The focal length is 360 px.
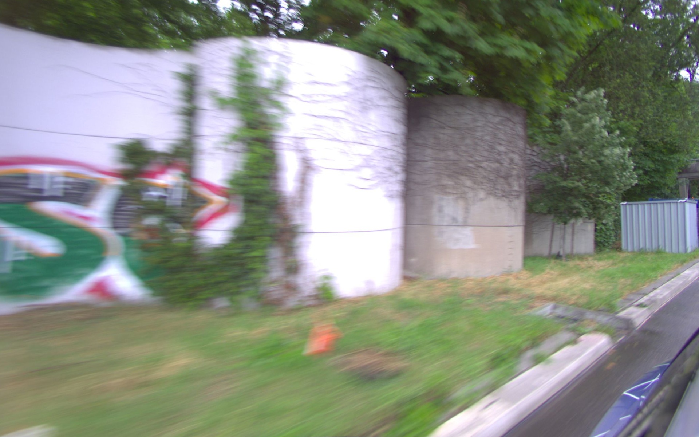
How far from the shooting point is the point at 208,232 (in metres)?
6.10

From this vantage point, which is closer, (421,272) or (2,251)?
(2,251)

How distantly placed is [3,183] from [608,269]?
1310cm

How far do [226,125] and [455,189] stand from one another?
17.7ft

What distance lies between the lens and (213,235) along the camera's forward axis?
6079 millimetres

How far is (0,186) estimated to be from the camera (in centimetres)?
553

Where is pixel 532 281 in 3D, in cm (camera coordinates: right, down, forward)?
(425, 147, 819)

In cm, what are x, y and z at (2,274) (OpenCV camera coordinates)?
(-532, 89, 562)

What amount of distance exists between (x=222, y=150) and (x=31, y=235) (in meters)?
3.38

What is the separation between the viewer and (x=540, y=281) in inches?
366

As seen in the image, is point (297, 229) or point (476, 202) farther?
point (476, 202)

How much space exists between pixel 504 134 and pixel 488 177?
3.79 ft

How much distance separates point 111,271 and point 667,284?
10775 mm

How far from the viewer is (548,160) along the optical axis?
1432 centimetres

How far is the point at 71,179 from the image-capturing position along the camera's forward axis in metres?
6.07

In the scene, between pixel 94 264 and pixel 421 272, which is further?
pixel 421 272

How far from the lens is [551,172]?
1210 cm

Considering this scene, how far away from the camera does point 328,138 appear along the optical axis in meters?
6.10

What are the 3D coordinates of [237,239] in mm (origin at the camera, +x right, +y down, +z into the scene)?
(-1710, 391, 5764)

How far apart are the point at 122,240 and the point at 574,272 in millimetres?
10284

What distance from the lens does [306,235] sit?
6.04 m
